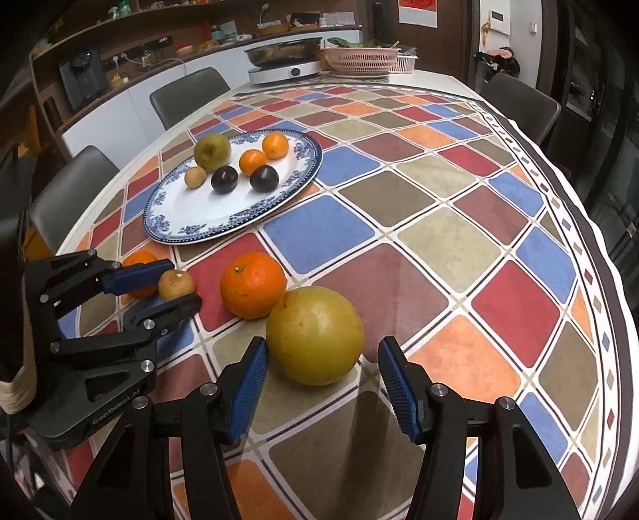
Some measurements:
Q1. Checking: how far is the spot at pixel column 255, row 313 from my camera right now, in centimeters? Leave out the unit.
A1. 14

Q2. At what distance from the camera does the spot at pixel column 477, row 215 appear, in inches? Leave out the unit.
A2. 7

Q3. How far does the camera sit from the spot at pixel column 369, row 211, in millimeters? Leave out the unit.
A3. 200

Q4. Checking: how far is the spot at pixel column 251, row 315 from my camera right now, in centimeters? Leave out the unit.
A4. 14

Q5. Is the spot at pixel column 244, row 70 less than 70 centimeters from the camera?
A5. nope

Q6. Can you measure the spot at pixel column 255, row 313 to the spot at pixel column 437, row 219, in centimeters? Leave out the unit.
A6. 16

